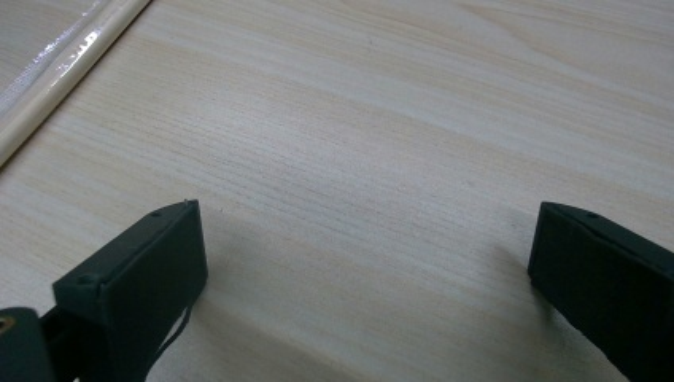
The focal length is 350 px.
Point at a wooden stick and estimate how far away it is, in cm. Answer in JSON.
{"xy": [83, 51], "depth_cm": 13.4}
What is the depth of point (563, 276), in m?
0.075
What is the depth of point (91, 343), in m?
0.054
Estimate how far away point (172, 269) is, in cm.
6.9
